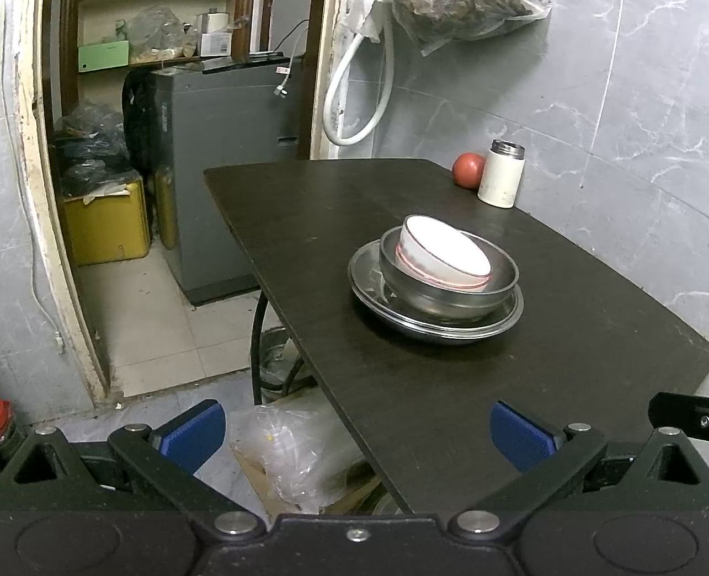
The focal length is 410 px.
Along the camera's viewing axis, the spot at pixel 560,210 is 0.620 metres out.
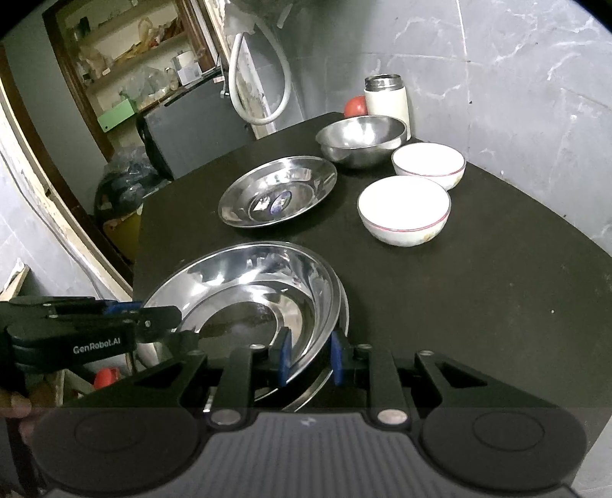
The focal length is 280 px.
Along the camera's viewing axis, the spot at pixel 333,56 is 0.485 metres out.
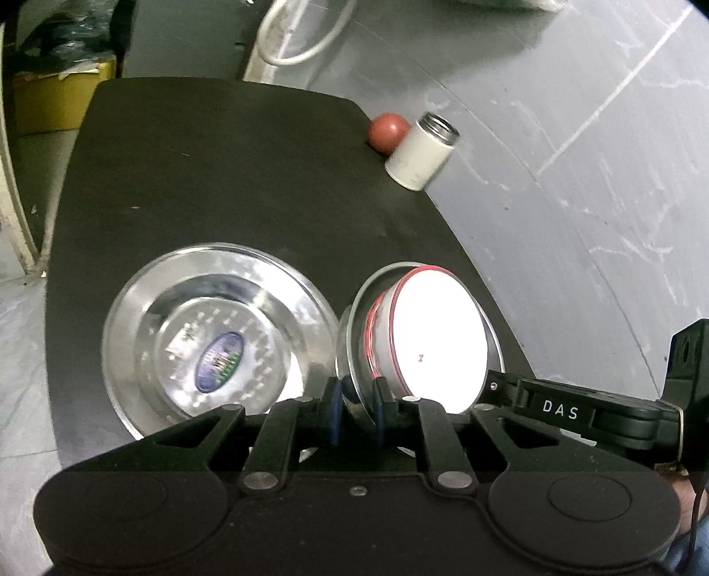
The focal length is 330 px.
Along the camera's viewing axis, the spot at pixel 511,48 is 0.316 metres out.
